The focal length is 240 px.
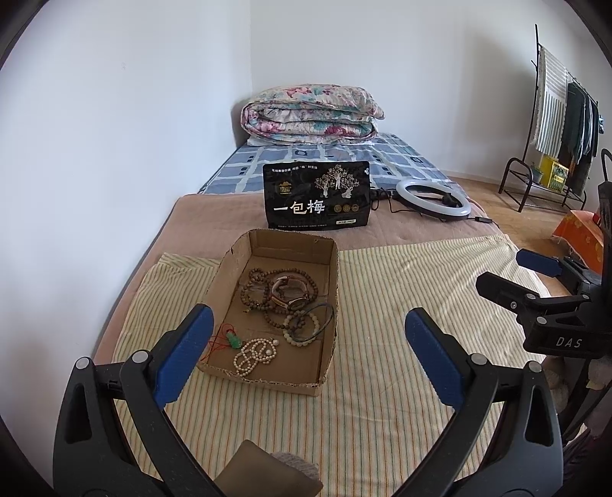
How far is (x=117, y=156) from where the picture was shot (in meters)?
0.34

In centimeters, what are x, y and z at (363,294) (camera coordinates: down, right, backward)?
(9.0, 9.6, -38.6)

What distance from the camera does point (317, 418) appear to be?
0.751 feet

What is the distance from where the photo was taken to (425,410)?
220mm

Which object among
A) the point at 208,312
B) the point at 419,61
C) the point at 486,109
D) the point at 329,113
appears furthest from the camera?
the point at 486,109

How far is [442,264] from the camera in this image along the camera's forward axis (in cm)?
43.3

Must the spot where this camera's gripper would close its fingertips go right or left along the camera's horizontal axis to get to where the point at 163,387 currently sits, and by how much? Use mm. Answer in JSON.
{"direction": "left", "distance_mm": 46}

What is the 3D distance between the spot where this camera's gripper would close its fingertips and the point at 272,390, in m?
0.21

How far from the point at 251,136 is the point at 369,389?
1.22 m

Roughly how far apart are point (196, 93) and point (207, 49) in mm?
227

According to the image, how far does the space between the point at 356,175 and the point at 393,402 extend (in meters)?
0.44

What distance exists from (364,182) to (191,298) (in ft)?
1.39

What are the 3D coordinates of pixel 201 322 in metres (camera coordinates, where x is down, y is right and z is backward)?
(0.034, -0.044, -0.087)

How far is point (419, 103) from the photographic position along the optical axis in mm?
1410

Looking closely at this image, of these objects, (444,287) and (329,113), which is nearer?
(444,287)

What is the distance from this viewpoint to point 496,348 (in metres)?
0.27

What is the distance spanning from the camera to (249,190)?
72.4 centimetres

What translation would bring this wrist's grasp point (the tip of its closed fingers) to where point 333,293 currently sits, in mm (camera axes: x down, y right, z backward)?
(41, 38, -200)

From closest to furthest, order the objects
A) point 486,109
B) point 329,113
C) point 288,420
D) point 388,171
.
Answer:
point 288,420
point 388,171
point 329,113
point 486,109

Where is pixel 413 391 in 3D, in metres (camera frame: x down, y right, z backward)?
(0.202, 0.143, -0.245)

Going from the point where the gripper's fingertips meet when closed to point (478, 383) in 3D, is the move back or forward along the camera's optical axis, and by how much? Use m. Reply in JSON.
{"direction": "back", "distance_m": 0.085}

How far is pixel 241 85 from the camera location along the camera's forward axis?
1.13m

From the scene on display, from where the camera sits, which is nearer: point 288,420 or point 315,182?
point 288,420

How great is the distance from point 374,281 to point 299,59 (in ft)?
5.11

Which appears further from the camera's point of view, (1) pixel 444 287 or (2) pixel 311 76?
(2) pixel 311 76

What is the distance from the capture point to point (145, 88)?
37.4 cm

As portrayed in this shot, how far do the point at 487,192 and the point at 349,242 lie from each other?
1862 mm
